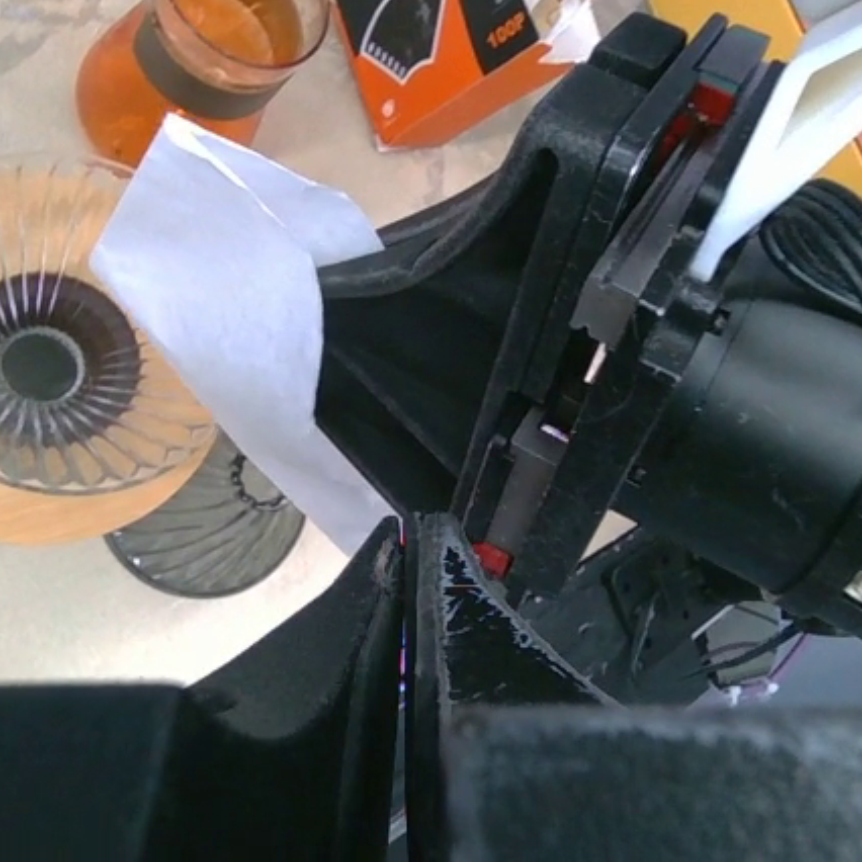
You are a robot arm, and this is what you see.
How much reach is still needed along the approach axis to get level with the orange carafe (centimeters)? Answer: 25.4 cm
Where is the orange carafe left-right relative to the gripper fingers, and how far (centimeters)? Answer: left by 10.3 cm
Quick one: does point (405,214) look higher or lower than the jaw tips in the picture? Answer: higher
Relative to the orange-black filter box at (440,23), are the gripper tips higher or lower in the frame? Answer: lower
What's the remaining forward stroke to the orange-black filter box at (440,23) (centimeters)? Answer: 38.1 cm
